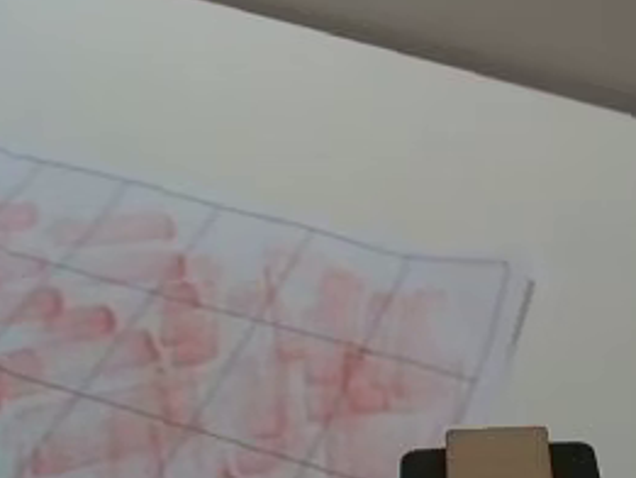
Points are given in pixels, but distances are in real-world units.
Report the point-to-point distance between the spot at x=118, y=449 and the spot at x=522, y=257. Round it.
roughly 0.12 m

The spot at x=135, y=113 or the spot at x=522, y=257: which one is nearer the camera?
the spot at x=522, y=257

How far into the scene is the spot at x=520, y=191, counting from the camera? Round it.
roughly 0.29 m

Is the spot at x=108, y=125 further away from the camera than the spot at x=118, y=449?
yes

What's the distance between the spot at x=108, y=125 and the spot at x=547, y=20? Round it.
roughly 0.15 m

